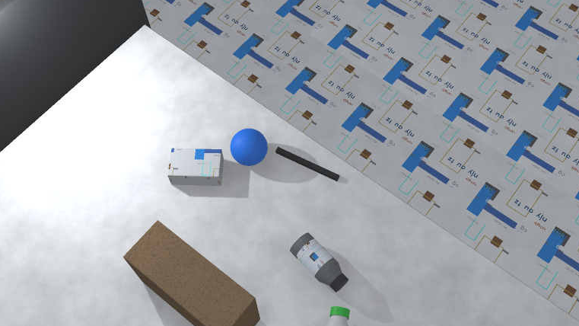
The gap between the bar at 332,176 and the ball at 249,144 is 1.9cm.
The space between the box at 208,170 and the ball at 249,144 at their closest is 1.5cm.
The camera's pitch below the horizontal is 63 degrees.
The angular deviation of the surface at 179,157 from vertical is 90 degrees.
